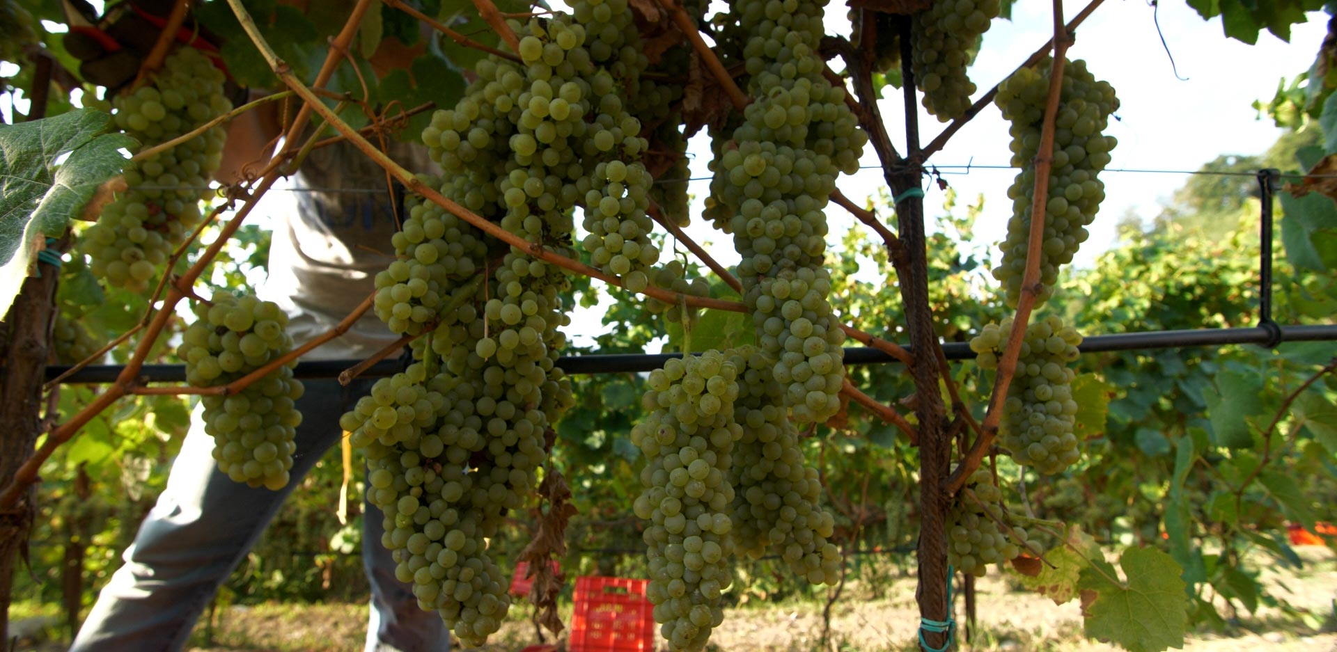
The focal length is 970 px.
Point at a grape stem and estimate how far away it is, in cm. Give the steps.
Pixel: (207, 126)
Edges: (130, 159), (292, 91)
Size in the image = √((292 - 130)² + (159 - 91)²) = 176 px
True size ≈ 11.1 cm
Distance from the camera = focal length · true size / size in the image = 970 · 11.1 / 176 = 61.2 cm
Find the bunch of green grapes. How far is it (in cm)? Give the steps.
Pixel: (431, 496)
Edges: (396, 376), (473, 643)
Size in the image = √((473 - 396)² + (643 - 376)²) = 278 px
True size ≈ 16.5 cm
Distance from the camera = focal length · true size / size in the image = 970 · 16.5 / 278 = 57.6 cm
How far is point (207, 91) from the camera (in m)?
0.825
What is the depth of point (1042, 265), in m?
0.626
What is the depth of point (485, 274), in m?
0.615
